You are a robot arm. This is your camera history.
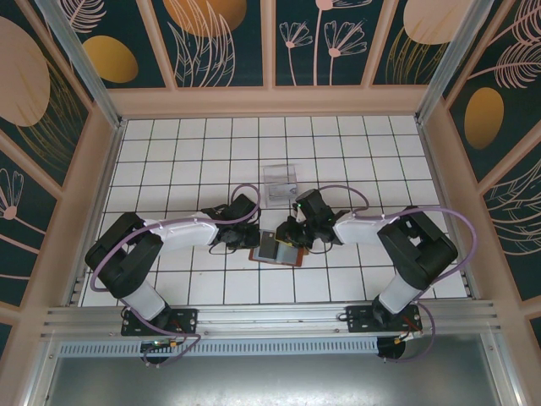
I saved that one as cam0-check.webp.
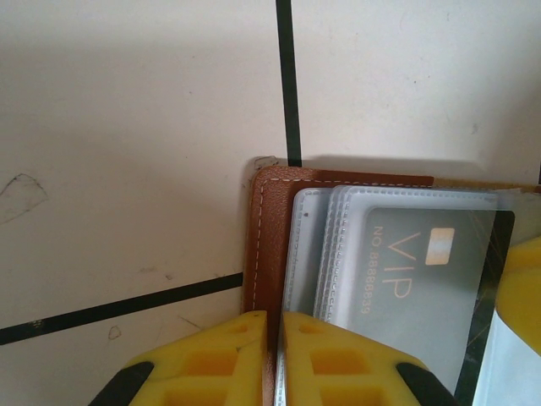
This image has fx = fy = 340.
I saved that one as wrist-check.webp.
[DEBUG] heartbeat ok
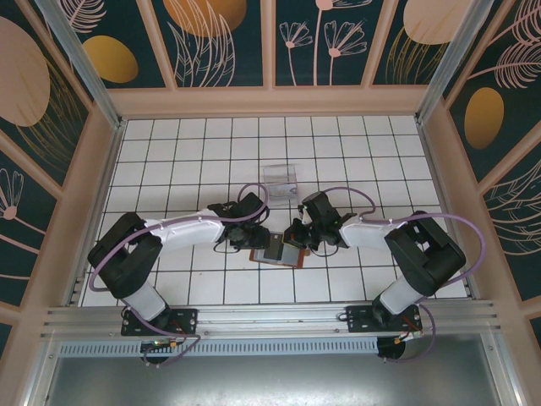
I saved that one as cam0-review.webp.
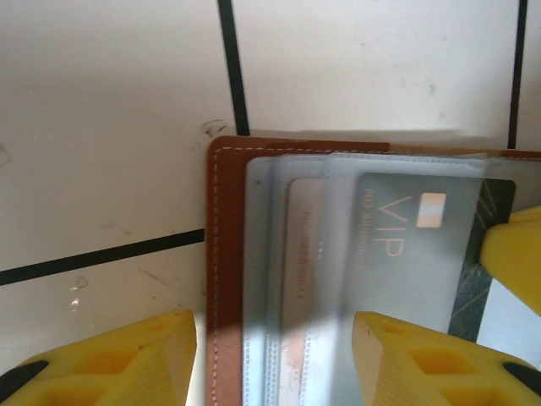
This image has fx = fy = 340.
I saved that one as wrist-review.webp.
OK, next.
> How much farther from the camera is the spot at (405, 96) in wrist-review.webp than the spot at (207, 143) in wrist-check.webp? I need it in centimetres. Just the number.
2.6
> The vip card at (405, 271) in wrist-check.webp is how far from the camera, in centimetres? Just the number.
9.3
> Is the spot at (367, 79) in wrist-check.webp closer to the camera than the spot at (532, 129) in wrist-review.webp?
yes
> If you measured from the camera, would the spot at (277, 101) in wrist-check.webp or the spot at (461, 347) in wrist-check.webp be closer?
spot at (277, 101) in wrist-check.webp
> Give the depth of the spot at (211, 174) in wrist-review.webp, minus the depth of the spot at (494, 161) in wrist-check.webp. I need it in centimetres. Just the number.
-2.2
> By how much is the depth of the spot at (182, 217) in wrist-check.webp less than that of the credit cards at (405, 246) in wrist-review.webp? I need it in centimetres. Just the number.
2.3
